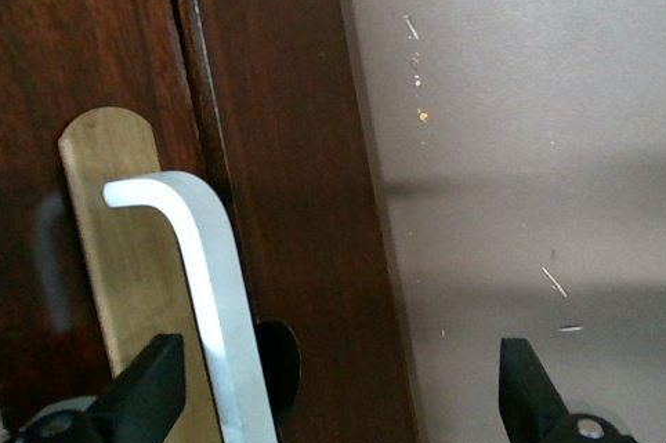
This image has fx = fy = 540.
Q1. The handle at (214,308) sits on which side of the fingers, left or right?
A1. left

